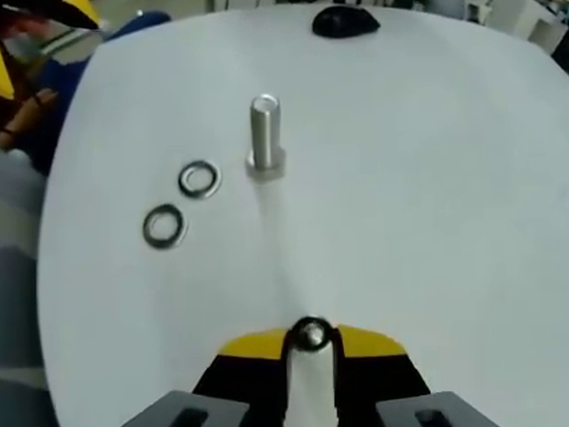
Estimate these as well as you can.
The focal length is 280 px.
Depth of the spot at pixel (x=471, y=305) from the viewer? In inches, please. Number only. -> 6.9
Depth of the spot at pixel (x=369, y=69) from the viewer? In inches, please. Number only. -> 11.7
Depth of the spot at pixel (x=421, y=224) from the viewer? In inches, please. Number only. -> 8.1
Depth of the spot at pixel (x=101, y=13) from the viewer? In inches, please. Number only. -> 83.2
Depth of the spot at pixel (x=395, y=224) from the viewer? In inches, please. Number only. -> 8.1
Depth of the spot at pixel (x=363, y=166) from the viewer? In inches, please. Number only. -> 9.0
